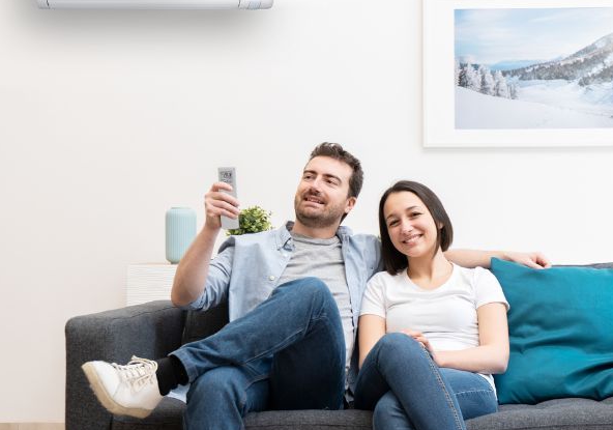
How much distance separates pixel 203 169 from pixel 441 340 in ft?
5.52

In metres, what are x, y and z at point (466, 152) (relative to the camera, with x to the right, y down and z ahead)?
(0.65, -0.25, 3.76)

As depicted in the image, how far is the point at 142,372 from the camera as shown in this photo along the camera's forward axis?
6.68ft

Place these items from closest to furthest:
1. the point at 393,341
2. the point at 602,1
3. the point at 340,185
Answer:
the point at 393,341 < the point at 340,185 < the point at 602,1

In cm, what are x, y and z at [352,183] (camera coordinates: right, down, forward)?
(13, -9, 265)

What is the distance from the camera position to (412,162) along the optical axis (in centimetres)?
377

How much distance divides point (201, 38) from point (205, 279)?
66.0 inches

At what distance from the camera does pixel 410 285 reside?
247cm

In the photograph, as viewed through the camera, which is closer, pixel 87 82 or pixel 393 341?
pixel 393 341

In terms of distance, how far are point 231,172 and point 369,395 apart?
1764 millimetres

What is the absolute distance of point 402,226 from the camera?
2.44 meters

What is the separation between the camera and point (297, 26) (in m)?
3.79

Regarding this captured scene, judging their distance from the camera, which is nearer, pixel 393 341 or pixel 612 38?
pixel 393 341

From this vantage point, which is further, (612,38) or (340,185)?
(612,38)

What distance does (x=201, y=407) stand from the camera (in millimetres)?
2003

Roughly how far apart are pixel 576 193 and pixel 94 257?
78.2 inches

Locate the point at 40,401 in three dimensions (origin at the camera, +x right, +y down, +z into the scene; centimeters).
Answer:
(-110, 77, 377)

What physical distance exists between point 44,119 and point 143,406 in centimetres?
208

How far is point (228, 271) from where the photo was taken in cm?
255

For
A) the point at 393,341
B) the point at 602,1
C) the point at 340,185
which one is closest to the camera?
the point at 393,341

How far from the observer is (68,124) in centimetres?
378

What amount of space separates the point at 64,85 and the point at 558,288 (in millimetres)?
2217

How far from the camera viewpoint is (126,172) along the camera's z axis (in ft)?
12.4
